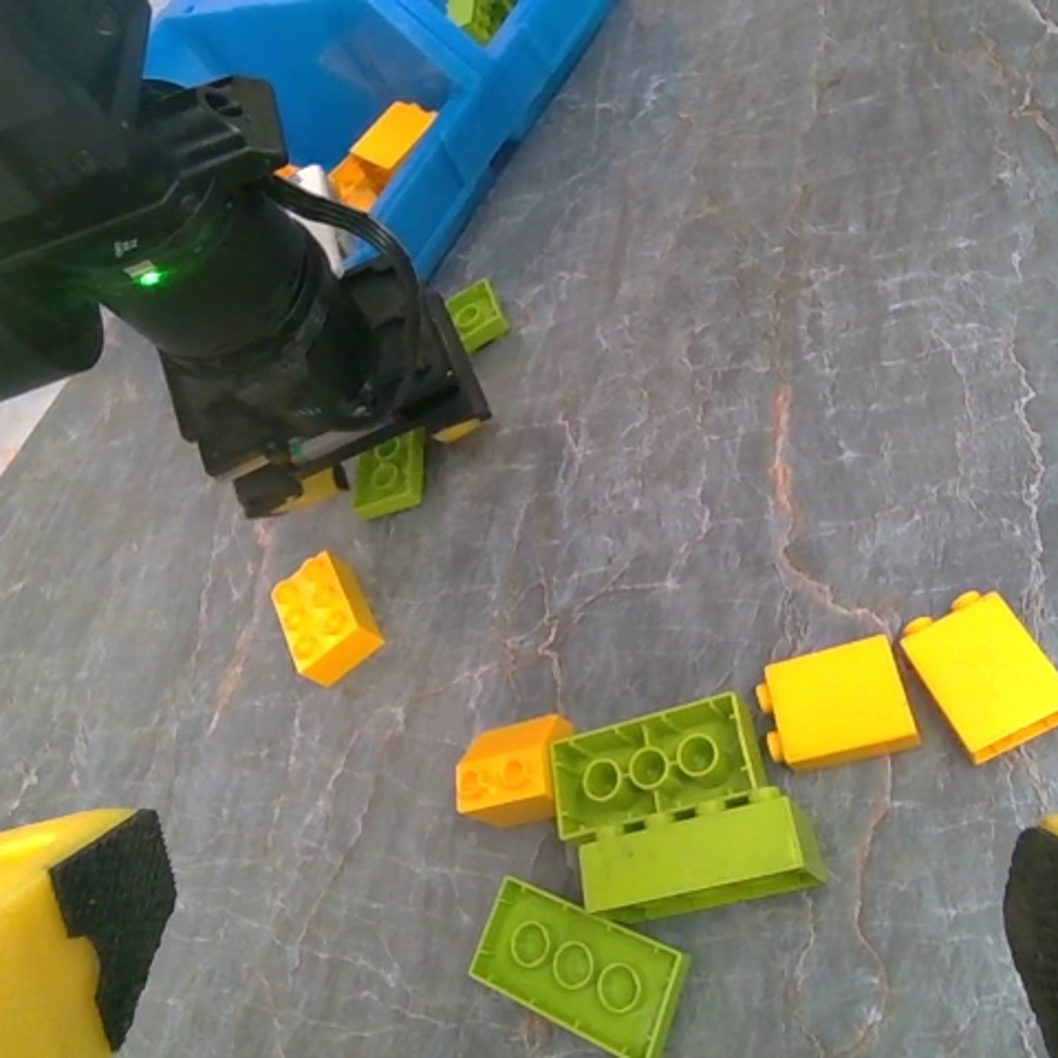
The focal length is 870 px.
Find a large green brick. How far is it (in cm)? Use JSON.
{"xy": [748, 847], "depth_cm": 23.4}
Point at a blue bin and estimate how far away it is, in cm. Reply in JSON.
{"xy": [340, 60], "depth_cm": 46.6}
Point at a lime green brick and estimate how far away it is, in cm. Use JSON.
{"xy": [591, 975], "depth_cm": 25.3}
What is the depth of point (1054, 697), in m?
0.233
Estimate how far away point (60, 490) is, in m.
0.536
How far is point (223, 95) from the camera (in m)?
0.227
